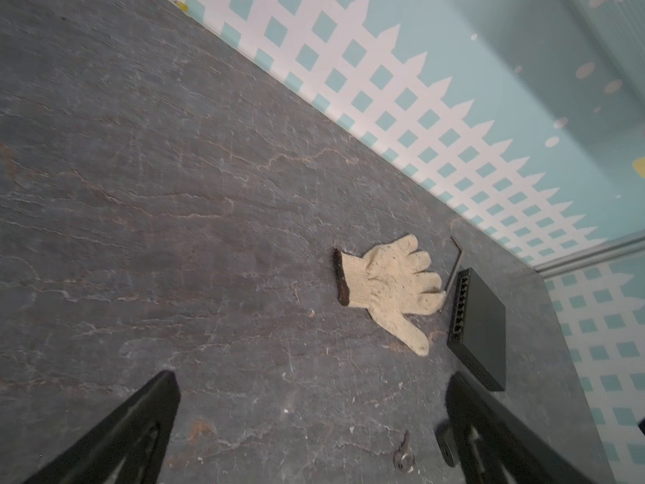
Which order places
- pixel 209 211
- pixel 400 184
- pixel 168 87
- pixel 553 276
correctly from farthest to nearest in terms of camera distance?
pixel 553 276 → pixel 400 184 → pixel 168 87 → pixel 209 211

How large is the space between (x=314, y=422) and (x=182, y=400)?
0.122 metres

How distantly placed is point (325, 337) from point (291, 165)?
21.8cm

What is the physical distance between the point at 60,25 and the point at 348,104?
0.402 metres

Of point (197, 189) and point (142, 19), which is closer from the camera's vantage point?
point (197, 189)

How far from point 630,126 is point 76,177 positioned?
0.806 m

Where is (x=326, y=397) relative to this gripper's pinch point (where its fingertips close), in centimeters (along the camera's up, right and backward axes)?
(-9.7, 0.8, -18.1)

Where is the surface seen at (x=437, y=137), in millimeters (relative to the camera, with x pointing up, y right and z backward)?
(194, 226, -538)

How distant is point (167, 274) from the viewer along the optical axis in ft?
0.767

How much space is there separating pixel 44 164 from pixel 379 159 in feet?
1.536

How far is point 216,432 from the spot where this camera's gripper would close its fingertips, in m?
0.168

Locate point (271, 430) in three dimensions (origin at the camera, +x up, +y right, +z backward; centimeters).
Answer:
(-15.1, -4.4, -23.5)

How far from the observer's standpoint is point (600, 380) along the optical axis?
657 millimetres

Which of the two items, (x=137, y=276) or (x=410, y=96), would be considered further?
(x=410, y=96)

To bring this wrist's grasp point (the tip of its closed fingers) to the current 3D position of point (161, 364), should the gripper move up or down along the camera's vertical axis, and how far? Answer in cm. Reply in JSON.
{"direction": "down", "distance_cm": 4.1}

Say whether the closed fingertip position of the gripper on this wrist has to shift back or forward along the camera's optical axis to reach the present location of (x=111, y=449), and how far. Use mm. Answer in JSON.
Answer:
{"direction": "back", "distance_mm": 27}

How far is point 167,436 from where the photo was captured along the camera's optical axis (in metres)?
0.094

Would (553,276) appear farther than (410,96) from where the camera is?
Yes

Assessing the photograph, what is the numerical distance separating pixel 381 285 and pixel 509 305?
0.386 m

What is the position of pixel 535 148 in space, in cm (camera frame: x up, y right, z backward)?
(17.1, 41.1, -53.8)

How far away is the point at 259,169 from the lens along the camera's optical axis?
341 mm

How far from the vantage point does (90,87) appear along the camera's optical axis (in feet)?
0.840

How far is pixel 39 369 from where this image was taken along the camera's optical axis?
16.9cm

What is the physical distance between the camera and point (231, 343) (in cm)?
24.3

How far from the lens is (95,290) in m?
0.200

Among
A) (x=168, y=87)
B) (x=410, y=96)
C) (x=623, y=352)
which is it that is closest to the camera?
(x=168, y=87)

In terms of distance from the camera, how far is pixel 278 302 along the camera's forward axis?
0.938 ft
